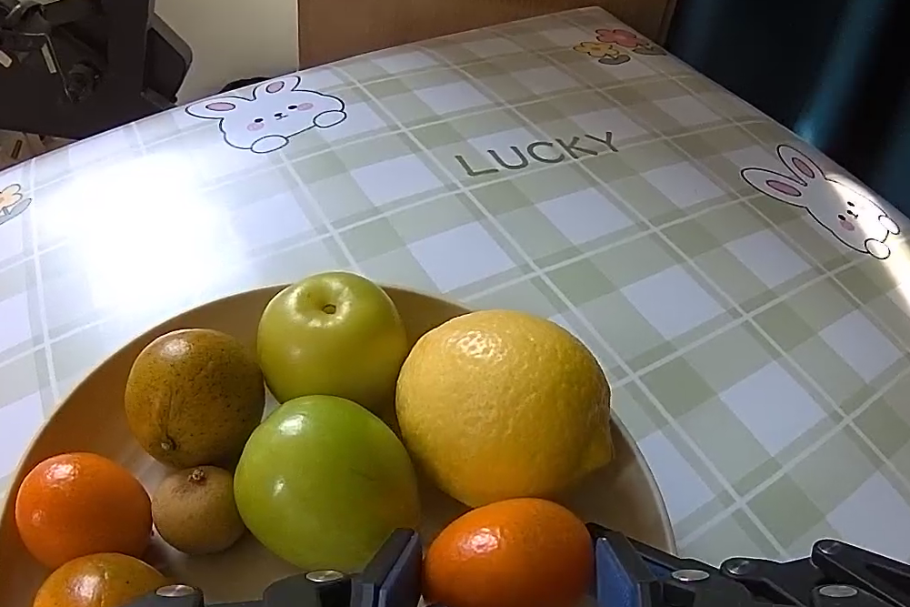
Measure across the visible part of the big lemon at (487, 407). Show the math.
Real size ≈ 5.5 cm
Endpoints: (397, 416), (610, 396)
Apparent size = √((610 - 397)² + (416 - 396)²) = 214 px
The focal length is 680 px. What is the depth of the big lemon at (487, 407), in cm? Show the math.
Distance = focal length × real size / apparent size = 680 × 5.5 / 214 = 17.5 cm
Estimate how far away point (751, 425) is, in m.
0.232
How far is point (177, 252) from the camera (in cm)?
25.2
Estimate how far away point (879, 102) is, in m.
0.410
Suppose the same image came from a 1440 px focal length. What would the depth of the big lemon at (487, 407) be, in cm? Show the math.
Distance = focal length × real size / apparent size = 1440 × 5.5 / 214 = 37.0 cm
